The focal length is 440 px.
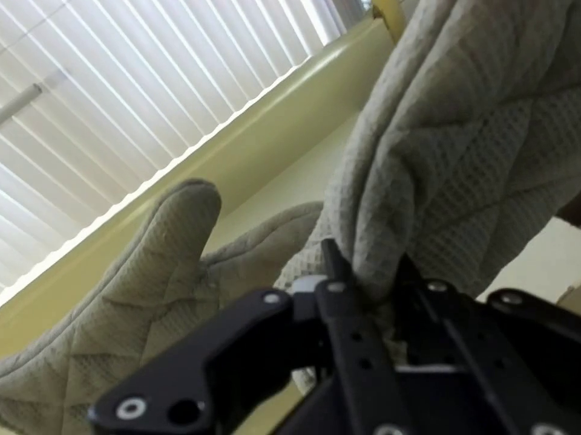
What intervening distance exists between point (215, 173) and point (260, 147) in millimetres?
61

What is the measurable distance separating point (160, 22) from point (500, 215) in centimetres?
37.4

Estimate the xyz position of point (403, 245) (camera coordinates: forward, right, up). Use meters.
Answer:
(0.136, 0.034, -0.009)

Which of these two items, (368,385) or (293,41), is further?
(293,41)

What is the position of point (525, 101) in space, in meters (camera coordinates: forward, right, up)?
(0.139, 0.072, 0.036)

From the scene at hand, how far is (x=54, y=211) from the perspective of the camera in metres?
0.459

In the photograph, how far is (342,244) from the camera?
0.145 metres

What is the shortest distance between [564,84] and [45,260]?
49.9cm

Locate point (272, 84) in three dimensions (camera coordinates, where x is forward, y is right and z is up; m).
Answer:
(0.502, -0.021, 0.151)

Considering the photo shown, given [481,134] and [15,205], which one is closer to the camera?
[481,134]

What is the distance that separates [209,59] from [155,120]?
8.4 centimetres

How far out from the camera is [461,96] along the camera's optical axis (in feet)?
0.412

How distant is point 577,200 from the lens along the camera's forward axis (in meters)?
0.870

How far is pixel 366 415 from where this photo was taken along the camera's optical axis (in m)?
0.072

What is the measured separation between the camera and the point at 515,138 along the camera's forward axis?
143mm

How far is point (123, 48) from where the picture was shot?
0.413 m

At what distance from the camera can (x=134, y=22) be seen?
40.7 cm

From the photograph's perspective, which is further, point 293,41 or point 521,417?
point 293,41

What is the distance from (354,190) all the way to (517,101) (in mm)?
57

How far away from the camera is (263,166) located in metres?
0.538

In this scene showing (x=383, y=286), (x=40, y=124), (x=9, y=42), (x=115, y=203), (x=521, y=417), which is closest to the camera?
(x=521, y=417)

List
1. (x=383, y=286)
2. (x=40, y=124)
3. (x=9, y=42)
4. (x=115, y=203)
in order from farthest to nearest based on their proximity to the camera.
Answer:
1. (x=115, y=203)
2. (x=40, y=124)
3. (x=9, y=42)
4. (x=383, y=286)

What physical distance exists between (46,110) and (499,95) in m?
0.405
